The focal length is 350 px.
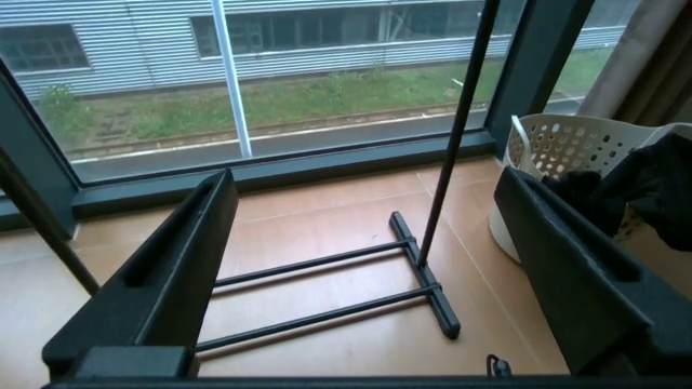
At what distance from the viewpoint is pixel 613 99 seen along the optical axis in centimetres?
73.6

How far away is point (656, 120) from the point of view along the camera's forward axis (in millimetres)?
781

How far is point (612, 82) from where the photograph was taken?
0.720 metres

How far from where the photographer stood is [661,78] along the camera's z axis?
0.700 m
